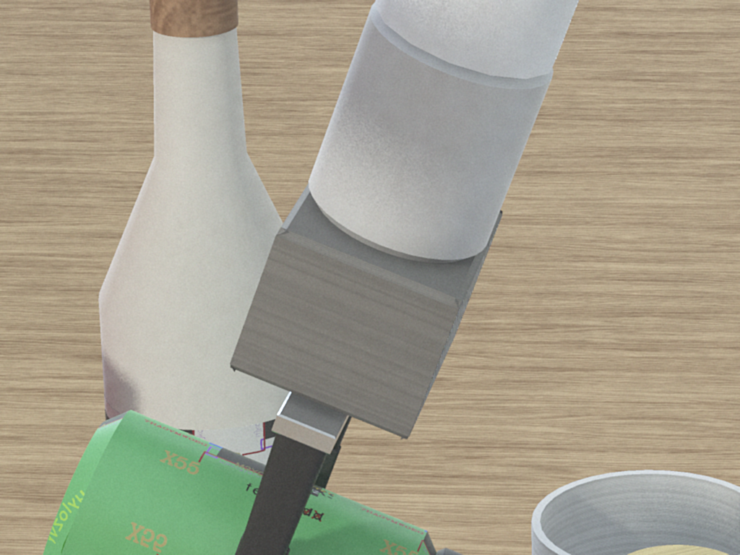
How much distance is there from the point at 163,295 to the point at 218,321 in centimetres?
2.1

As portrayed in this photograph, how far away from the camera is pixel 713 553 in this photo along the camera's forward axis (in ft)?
3.505

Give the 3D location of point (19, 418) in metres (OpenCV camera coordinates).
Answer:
(-0.402, 0.162, 3.772)

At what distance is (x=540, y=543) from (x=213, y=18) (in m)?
0.219

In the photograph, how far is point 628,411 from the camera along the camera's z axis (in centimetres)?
374.9

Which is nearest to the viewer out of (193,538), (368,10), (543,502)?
(193,538)

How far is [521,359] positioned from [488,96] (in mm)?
3014

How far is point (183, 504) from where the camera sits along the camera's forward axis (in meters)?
0.964

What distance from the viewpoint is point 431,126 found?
89.5cm

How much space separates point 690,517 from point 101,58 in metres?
3.902

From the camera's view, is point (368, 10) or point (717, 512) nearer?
point (717, 512)

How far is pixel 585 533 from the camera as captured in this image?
120.6cm

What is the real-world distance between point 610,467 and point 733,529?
2420mm

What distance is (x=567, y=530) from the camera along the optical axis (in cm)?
119.9

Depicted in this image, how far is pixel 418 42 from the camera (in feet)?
2.916

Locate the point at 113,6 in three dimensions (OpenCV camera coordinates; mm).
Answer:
(-416, -438, 5309)

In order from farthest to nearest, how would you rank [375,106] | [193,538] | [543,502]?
[543,502] > [193,538] > [375,106]

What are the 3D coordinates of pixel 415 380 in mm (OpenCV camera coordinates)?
(13, 29, 915)

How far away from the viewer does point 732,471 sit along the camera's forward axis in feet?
11.780

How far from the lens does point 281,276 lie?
2.988 ft

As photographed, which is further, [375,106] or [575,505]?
[575,505]

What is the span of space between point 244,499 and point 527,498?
2586mm
